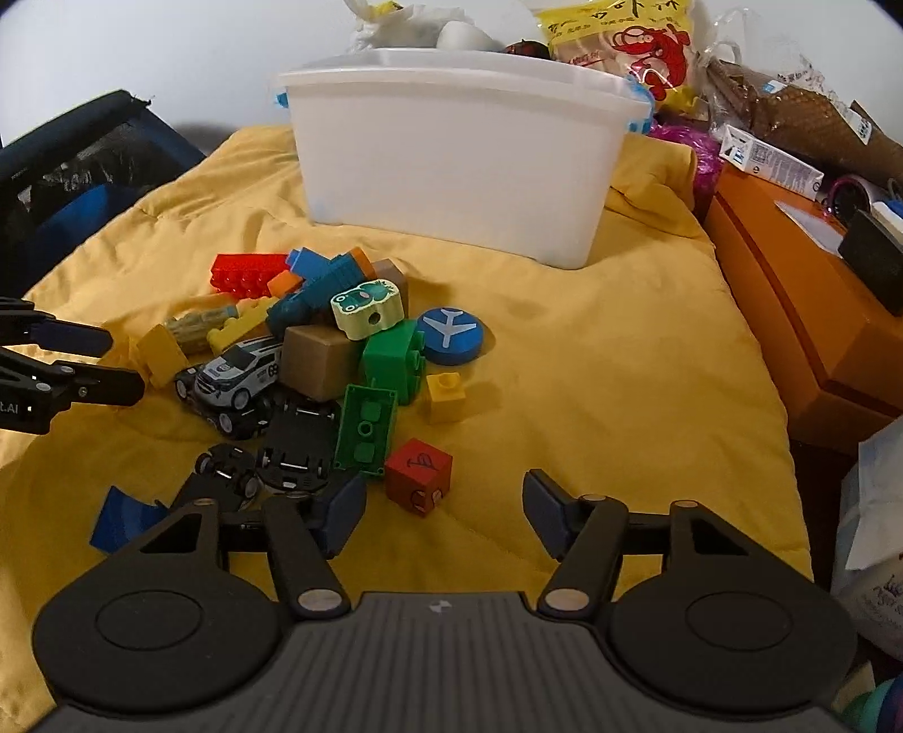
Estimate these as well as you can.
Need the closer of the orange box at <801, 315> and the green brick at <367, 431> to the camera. The green brick
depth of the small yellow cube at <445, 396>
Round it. 0.19 metres
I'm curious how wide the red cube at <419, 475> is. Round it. 0.03 metres
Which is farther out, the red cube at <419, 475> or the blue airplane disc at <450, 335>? The blue airplane disc
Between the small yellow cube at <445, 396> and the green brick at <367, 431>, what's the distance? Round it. 0.04 metres
